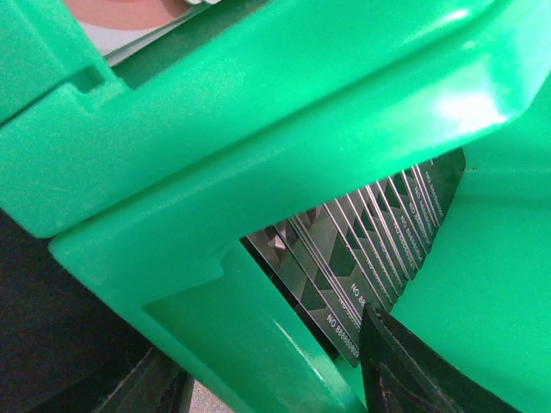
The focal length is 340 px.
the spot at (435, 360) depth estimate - 62 mm.
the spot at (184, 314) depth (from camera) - 63 mm.
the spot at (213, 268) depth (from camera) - 58 mm.
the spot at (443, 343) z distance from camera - 164 mm.
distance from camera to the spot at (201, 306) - 63 mm.
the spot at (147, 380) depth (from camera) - 62 mm.
